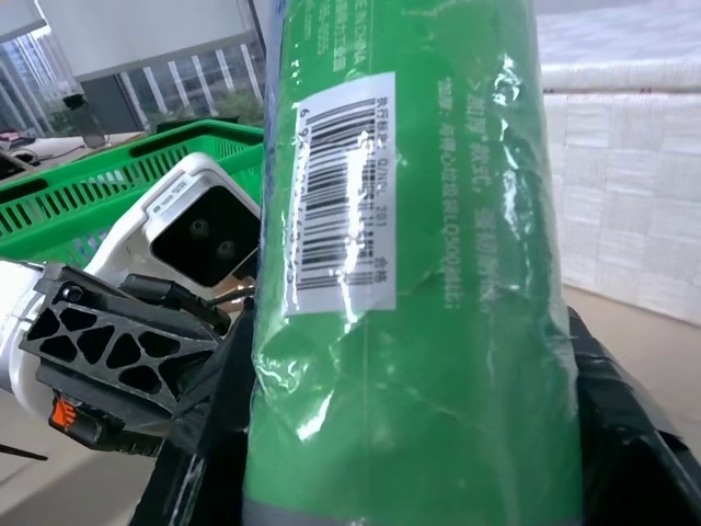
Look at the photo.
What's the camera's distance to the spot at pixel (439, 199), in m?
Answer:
About 0.055 m.
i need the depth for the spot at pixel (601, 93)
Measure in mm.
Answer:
About 237 mm.
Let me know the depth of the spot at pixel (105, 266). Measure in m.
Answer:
About 0.153 m.
